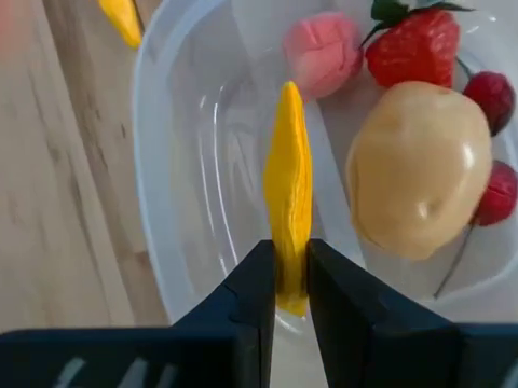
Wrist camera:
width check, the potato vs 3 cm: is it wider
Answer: Yes.
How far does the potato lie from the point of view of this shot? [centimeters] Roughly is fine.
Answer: 10
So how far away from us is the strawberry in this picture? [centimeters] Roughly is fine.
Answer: 12
